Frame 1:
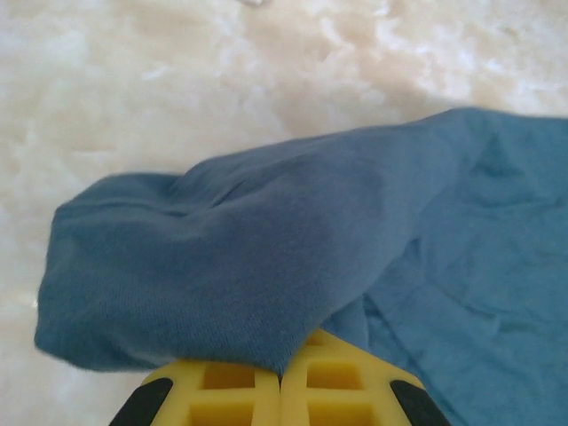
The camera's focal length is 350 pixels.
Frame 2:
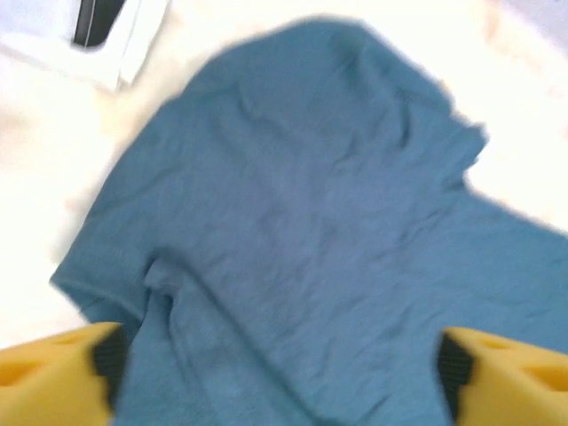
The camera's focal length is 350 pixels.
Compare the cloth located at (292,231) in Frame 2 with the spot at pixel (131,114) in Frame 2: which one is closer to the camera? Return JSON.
{"value": "spot at pixel (131,114) in Frame 2"}
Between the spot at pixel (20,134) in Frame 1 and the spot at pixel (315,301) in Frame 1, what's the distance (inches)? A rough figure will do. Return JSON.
{"value_in": 7}
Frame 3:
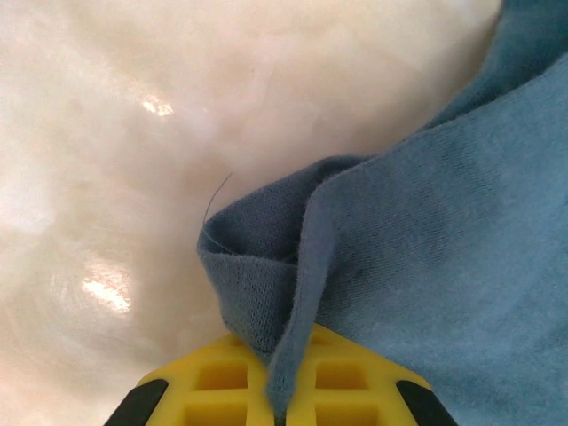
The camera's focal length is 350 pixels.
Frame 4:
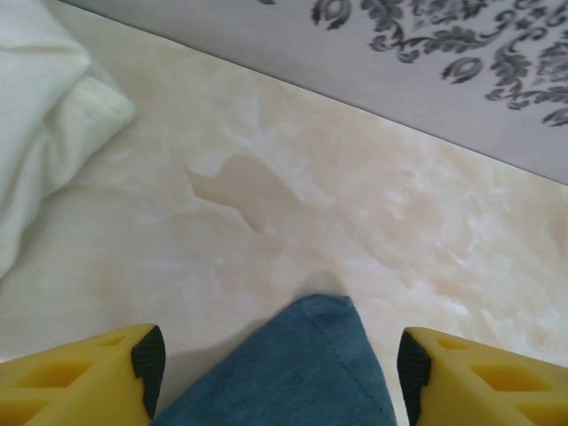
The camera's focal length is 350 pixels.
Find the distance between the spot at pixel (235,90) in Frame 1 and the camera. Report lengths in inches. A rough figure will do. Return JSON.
{"value_in": 9}
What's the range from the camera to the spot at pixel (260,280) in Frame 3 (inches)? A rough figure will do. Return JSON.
{"value_in": 3}
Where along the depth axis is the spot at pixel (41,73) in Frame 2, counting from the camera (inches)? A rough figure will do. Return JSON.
{"value_in": 7}
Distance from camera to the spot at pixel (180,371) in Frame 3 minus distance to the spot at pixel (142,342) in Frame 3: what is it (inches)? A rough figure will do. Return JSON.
{"value_in": -1}
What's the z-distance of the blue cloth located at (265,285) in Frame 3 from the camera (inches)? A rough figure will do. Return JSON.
{"value_in": 3}
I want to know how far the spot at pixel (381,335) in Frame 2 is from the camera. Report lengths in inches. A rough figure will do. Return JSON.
{"value_in": 10}
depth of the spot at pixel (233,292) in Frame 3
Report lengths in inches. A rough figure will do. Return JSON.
{"value_in": 3}
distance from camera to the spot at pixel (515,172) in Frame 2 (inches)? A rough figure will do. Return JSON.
{"value_in": 13}
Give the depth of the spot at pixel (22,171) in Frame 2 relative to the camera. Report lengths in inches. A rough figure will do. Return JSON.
{"value_in": 7}
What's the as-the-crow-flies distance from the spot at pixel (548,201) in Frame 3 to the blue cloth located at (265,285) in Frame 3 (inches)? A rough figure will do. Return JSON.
{"value_in": 3}
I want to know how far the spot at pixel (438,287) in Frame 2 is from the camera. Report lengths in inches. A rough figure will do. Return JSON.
{"value_in": 11}
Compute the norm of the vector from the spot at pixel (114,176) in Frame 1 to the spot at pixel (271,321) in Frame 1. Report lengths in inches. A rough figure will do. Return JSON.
{"value_in": 6}
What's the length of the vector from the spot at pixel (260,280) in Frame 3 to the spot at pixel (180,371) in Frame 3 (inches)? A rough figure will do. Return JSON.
{"value_in": 1}
